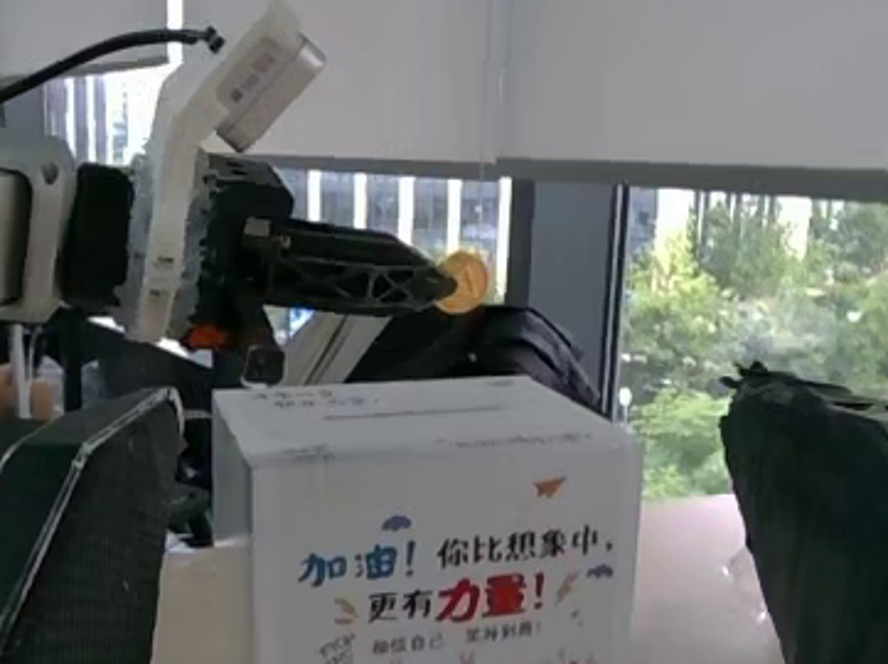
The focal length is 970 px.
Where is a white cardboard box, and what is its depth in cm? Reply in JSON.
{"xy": [441, 527], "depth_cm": 38.3}
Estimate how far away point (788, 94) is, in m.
0.785
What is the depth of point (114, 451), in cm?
8.2
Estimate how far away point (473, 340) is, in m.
0.938
